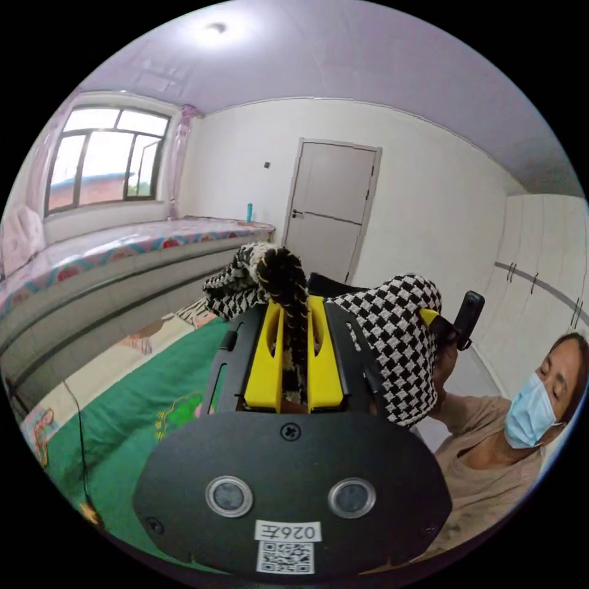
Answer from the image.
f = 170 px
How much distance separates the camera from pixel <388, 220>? 169.5 centimeters
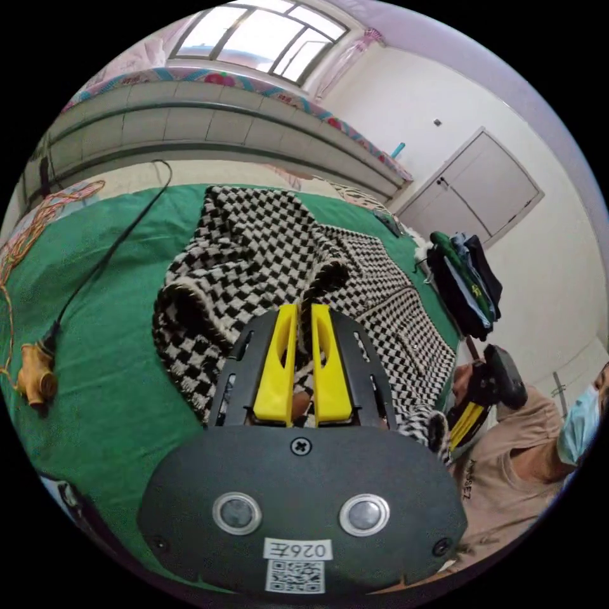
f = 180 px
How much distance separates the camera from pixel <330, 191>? 63.6 centimeters
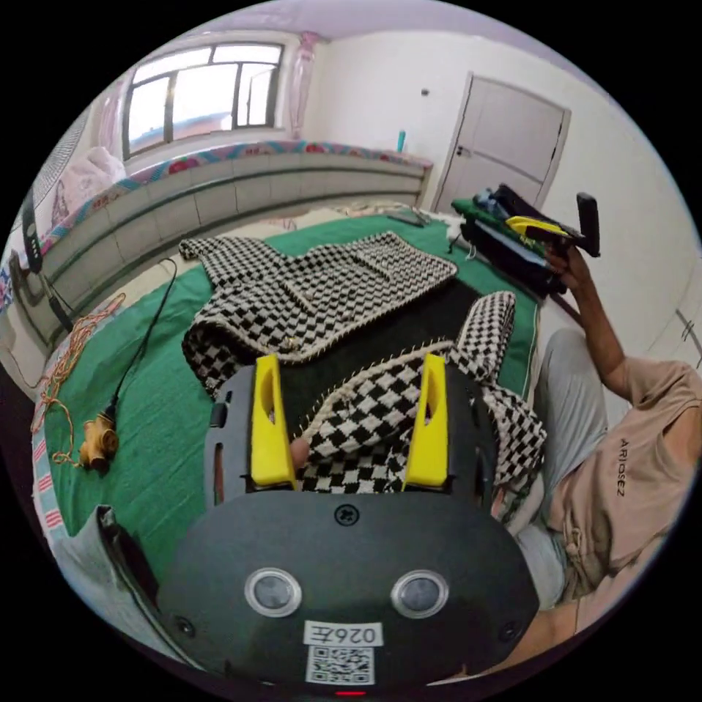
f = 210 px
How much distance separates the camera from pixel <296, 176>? 97.7 centimeters
